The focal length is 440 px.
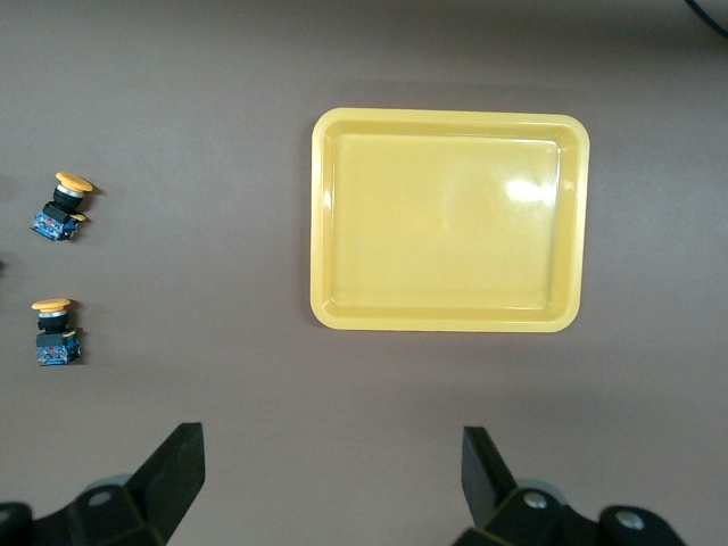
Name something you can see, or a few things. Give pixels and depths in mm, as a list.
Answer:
- yellow tray (451, 115): 522 mm

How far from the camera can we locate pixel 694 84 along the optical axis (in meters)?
0.549

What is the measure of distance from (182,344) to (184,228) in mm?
150

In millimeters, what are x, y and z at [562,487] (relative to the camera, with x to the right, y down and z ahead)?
(266, 289, 593)

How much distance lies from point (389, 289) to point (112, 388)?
1.265ft

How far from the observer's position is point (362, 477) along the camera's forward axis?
58.8 cm

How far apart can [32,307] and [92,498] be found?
0.547 m

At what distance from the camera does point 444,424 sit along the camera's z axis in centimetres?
58.3

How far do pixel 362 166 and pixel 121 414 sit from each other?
0.452m

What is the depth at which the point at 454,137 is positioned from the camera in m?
0.549

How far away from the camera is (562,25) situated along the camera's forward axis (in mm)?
540

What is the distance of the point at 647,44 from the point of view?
1.785 ft

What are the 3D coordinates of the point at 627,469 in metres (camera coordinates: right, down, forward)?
(0.354, 0.265, 0.593)

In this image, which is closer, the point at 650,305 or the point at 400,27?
the point at 400,27

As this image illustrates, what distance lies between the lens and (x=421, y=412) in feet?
1.906

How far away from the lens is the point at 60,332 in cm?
54.2

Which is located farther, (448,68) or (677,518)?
(677,518)

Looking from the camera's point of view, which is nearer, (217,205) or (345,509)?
(217,205)
